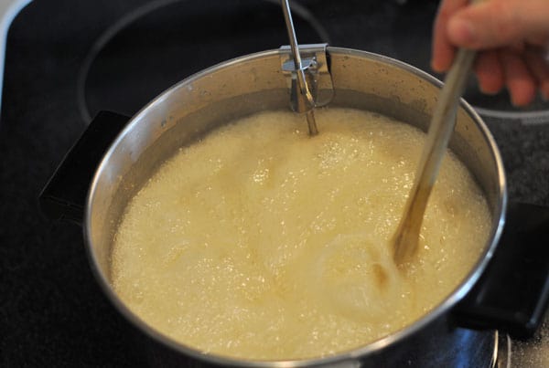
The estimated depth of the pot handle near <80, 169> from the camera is 55.9cm.
